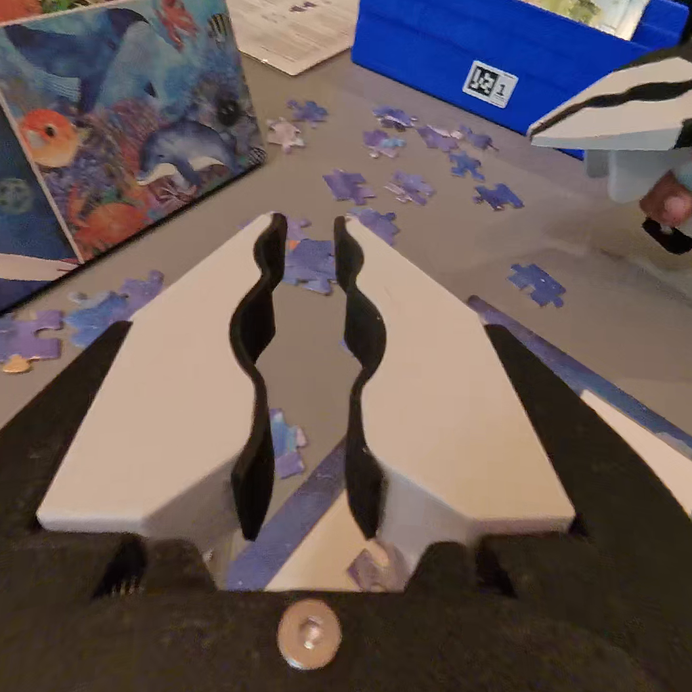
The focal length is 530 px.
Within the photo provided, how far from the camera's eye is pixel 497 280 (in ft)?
1.100

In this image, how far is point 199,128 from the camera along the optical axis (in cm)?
29.7

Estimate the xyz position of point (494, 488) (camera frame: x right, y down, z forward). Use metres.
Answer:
(0.019, 0.017, 0.072)

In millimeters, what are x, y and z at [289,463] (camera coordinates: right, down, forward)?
(-25, 46, 229)

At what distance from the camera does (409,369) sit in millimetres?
87

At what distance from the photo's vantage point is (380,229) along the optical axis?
1.110ft

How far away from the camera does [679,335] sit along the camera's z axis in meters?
0.346

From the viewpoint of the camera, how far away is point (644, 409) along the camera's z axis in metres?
0.299

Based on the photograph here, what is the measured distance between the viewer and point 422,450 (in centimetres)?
7.6

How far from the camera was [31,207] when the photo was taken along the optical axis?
229 millimetres

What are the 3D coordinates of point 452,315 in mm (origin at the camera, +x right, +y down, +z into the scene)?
(19, -7, 98)

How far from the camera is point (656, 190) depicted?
0.313 m
